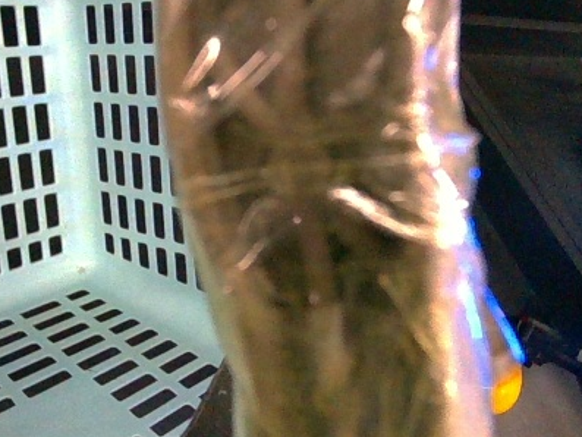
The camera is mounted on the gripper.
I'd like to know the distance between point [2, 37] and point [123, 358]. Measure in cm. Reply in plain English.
Point [2, 37] and point [123, 358] sit about 18.9 centimeters from each other.

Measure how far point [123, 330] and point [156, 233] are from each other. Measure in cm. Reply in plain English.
Going straight from point [123, 330] to point [156, 233] covers 6.4 centimeters.

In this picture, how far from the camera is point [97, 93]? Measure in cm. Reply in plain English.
The picture puts point [97, 93] at a depth of 33.1 centimeters.

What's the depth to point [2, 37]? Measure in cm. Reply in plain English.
Point [2, 37] appears at a camera distance of 30.1 centimeters.

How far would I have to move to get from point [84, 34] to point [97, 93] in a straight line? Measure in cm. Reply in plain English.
A string stretched from point [84, 34] to point [97, 93] would measure 3.5 centimeters.

